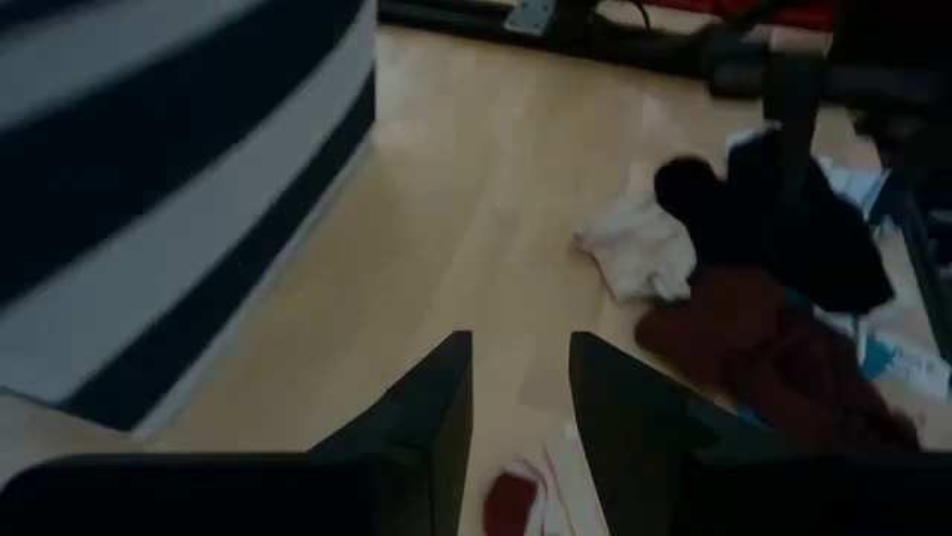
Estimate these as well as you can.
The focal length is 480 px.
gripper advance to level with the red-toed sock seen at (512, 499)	5 in.
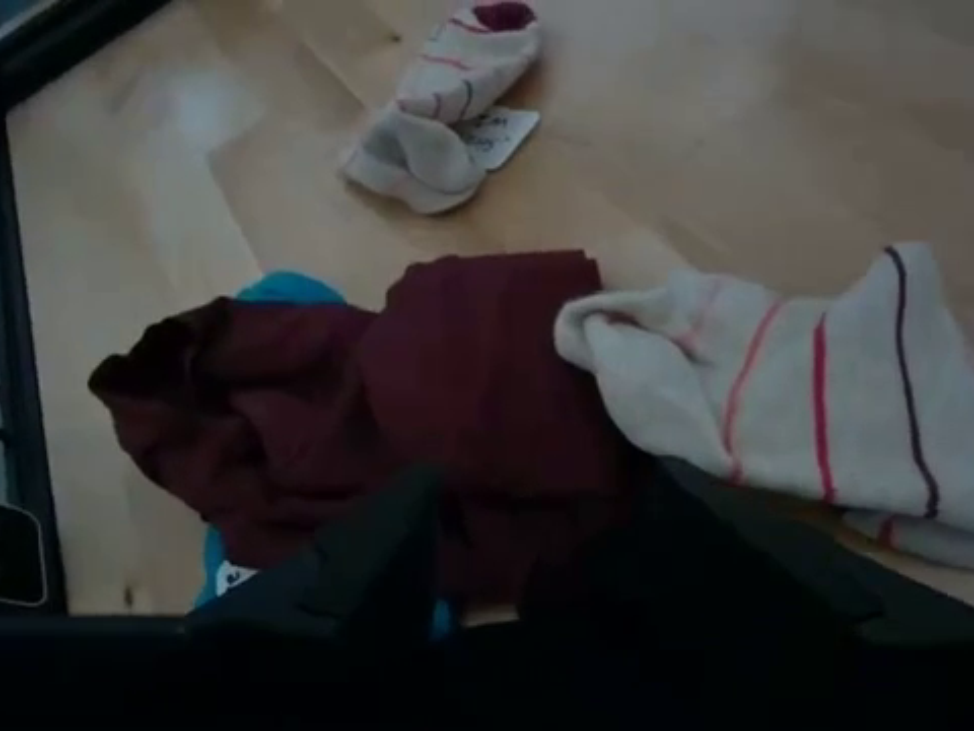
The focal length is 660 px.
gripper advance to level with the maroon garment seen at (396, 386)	3 in.
